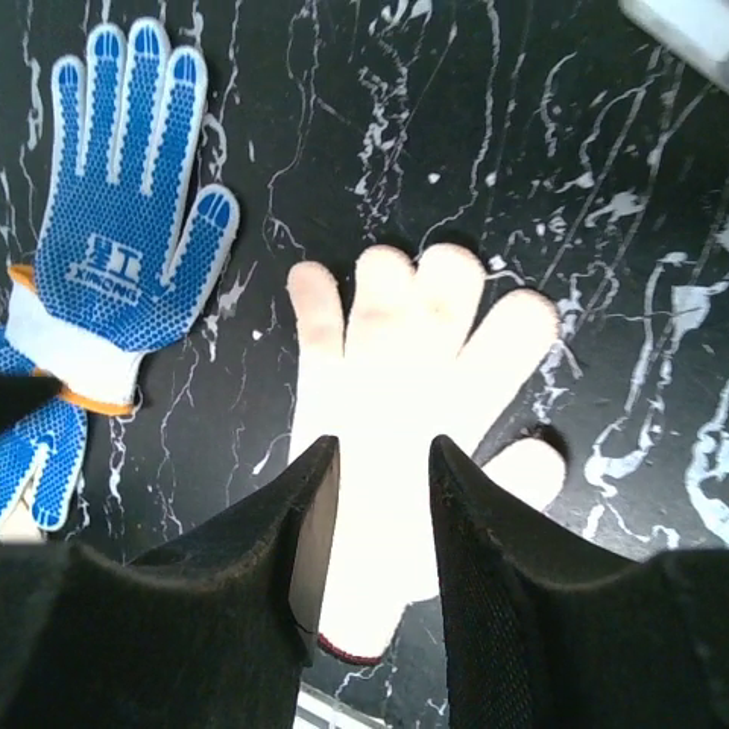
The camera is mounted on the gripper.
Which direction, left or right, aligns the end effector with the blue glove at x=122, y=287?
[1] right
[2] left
2
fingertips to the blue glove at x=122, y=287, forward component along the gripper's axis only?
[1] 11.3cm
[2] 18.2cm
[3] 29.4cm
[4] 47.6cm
2
